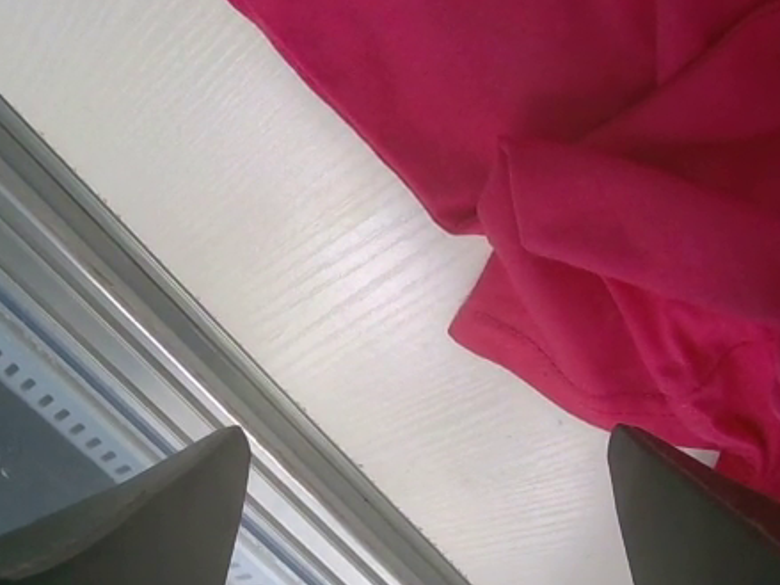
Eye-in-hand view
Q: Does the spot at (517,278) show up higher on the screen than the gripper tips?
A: Yes
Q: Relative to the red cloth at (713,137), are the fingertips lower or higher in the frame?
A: Lower
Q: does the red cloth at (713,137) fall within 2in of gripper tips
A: No
